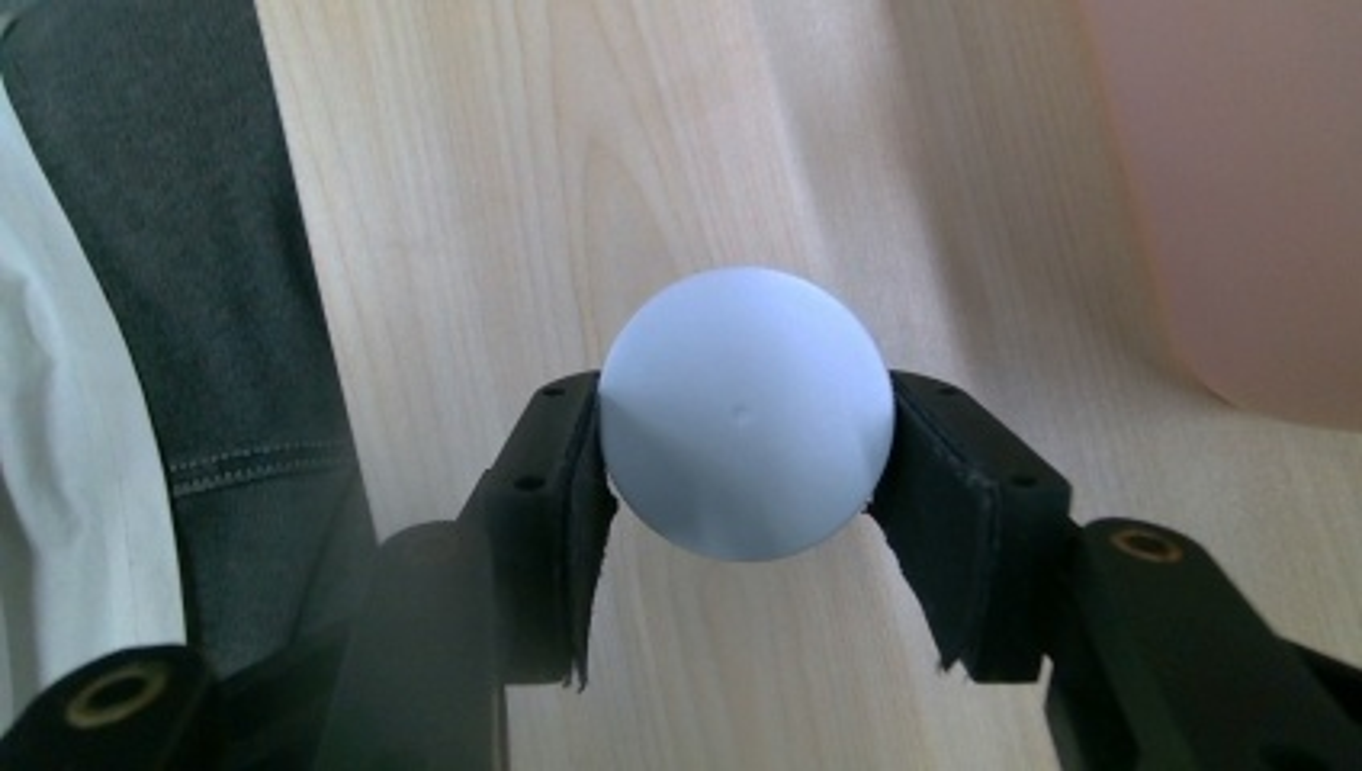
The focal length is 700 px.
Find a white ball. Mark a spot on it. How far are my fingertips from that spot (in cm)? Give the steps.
Where the fingertips would meet: pixel (734, 438), depth ≈ 11.2 cm
White ball: pixel (743, 377), depth ≈ 8.9 cm
Forward = object depth - fingertip depth = 8.9 - 11.2 = -2.3 cm
Right of the fingertips ≈ -0.1 cm
Down from the fingertips ≈ -0.9 cm
Total distance = √(forward² + right² + down²) = √((-2.3)² + (-0.1)² + (-0.9)²) = 2.5 cm
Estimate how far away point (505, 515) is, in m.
0.073
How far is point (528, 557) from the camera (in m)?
0.074
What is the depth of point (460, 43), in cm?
15.5
